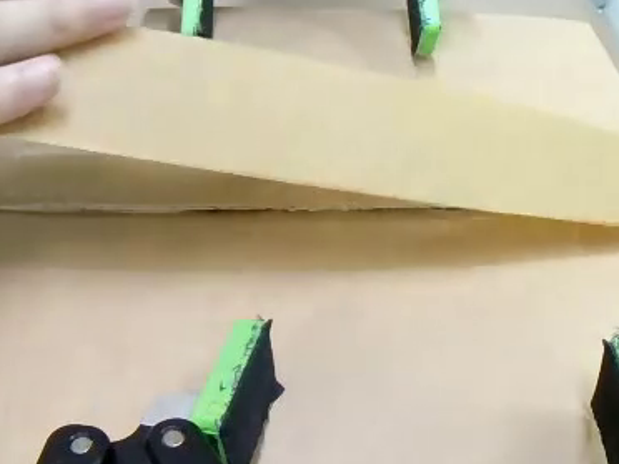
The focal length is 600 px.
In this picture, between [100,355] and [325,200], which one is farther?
[325,200]

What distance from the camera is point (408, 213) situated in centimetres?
18.8

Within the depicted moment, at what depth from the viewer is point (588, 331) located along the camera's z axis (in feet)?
0.520

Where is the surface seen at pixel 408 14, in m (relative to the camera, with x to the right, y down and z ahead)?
(0.039, -0.089, 0.234)

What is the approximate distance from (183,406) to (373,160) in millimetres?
90

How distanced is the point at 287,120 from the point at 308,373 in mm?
70

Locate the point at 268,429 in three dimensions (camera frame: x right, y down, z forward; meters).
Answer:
(-0.011, 0.049, 0.145)

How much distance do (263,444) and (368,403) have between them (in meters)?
0.028

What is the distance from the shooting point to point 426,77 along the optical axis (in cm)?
22.9

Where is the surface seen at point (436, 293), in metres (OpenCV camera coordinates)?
(0.036, 0.018, 0.169)

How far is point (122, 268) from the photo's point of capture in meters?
0.175

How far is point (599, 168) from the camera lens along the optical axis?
18.8 centimetres

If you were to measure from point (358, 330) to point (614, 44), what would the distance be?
41.9 centimetres

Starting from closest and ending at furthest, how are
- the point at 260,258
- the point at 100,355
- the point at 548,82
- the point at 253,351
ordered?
the point at 253,351, the point at 100,355, the point at 260,258, the point at 548,82

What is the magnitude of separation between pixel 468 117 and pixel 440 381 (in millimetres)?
85

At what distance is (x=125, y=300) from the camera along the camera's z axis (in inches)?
6.60

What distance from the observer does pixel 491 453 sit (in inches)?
5.46

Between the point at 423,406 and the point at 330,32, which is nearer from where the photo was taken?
the point at 423,406

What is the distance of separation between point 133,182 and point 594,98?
18.0 cm

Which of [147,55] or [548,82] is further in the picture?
[548,82]

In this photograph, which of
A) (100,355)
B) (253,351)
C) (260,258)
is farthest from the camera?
(260,258)

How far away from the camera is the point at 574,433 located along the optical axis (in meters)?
0.140

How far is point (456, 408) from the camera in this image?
14.7cm
